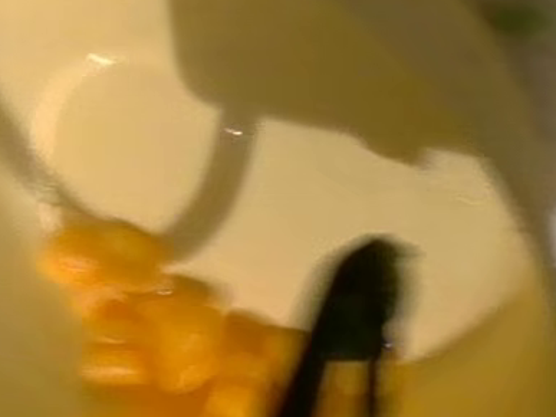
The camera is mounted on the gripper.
How far into the scene is pixel x=144, y=275, counting from the camera? Measure in cm. Use a full sentence. The distance from the camera to pixel x=144, y=275 comes out to 17.3 cm.
Less than 40 cm between the lens and pixel x=85, y=12? Return a boolean. true
Depth-wise, which is further back, pixel x=247, y=281 or pixel x=484, y=32? Use a full sentence. Between pixel x=247, y=281 and pixel x=484, y=32, the more distant from the lens is pixel x=247, y=281.
